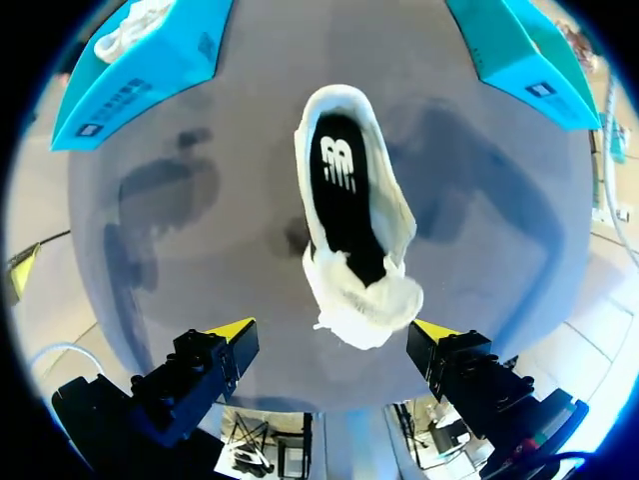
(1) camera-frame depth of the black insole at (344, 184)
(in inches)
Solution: 8
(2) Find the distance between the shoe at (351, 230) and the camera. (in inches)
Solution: 9
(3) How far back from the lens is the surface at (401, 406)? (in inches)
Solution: 37
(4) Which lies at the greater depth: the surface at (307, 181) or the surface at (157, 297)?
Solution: surface at (157, 297)
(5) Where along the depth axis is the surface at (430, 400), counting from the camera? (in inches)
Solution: 62
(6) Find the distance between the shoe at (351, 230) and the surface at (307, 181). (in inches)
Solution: 3
